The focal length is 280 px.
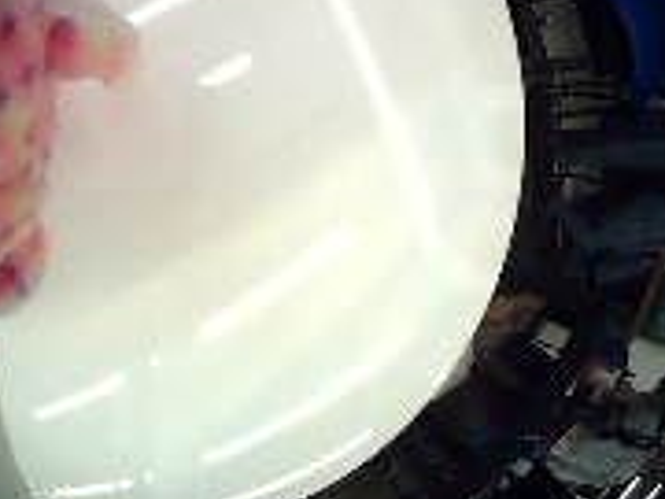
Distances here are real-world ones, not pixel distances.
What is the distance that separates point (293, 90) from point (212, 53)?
49mm

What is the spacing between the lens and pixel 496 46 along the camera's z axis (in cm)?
19.7

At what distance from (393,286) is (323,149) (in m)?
0.12

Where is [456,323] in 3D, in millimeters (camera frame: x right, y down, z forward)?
(126, 81, 286)

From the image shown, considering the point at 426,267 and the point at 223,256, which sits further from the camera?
the point at 426,267

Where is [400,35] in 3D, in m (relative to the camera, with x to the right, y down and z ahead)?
(0.053, -0.139, 0.149)

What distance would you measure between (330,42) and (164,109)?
0.10m

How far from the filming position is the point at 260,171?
0.466 feet

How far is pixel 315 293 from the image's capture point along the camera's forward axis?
0.19 m

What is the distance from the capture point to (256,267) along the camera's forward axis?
163 millimetres

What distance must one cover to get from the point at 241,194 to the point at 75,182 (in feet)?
0.29

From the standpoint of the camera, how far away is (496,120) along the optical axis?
0.22m

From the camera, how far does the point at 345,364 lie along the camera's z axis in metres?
0.23

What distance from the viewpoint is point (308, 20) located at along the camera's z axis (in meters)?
0.12

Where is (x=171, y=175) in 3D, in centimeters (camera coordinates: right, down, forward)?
(-8.1, -3.3, 12.2)

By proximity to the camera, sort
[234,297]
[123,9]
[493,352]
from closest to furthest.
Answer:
[123,9] → [234,297] → [493,352]

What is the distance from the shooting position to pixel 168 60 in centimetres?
9.7

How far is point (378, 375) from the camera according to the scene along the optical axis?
25.5cm

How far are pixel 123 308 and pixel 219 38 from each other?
16.1cm

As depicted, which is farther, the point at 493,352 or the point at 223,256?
the point at 493,352

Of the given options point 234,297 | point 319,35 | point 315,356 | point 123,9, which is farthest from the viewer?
point 315,356

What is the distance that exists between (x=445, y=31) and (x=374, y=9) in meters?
0.07

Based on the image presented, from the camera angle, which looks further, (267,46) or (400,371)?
(400,371)
